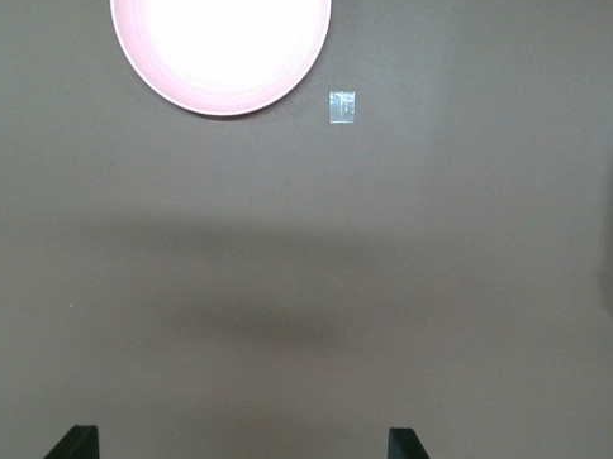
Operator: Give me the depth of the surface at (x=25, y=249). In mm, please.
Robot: about 489 mm
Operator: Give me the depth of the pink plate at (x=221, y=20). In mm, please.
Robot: about 462 mm
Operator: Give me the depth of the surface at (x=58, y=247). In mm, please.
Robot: about 490 mm
